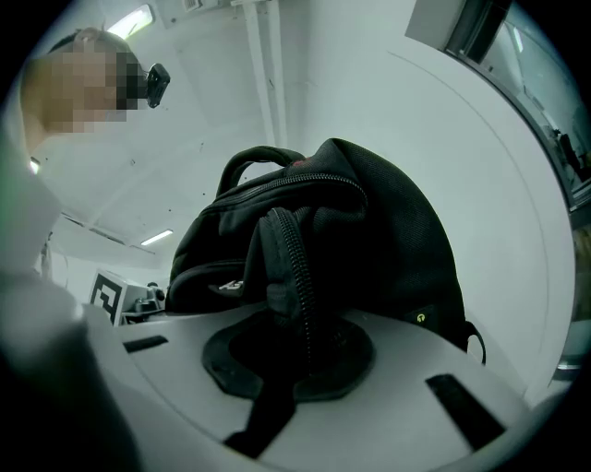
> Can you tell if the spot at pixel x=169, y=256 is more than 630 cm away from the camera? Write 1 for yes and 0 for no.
0
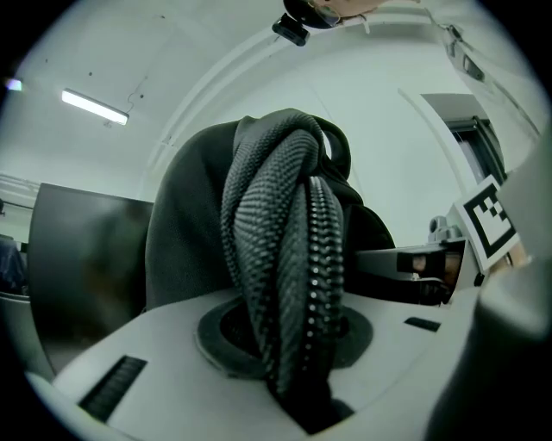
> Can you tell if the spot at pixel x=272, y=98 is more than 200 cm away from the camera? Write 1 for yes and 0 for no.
0
